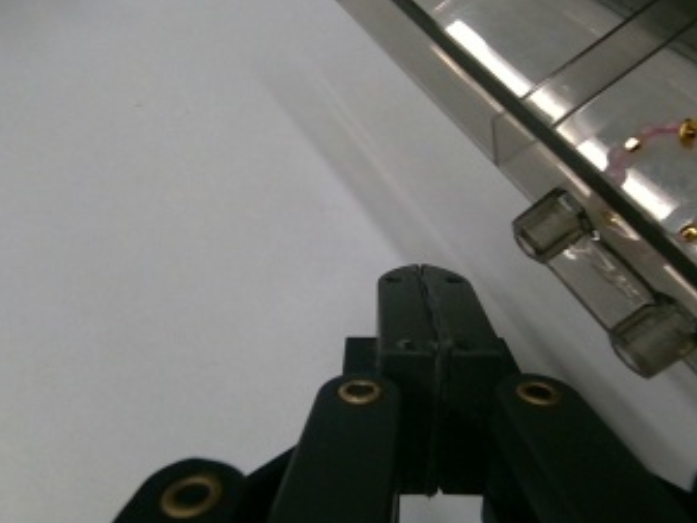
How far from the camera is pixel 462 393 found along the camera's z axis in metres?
0.073

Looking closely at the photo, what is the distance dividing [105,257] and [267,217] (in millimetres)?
57

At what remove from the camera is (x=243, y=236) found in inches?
6.43

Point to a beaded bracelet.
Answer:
[691, 179]

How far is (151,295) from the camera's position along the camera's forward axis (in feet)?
0.535

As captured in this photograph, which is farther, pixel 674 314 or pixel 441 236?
pixel 441 236

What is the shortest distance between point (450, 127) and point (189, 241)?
90 millimetres

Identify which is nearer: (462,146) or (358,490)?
(358,490)

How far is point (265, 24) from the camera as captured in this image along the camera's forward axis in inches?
7.91

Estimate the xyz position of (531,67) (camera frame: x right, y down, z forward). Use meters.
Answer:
(0.058, -0.061, 0.161)

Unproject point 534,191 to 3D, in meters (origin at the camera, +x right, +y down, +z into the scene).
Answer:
(0.052, -0.020, 0.144)

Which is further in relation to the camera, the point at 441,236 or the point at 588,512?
the point at 441,236

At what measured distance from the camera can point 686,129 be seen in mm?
139

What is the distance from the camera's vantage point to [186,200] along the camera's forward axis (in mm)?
175

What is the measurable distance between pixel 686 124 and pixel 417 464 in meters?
0.126

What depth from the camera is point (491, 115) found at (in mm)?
158

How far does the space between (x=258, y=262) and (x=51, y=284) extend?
0.075m

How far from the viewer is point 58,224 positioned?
18.6 cm
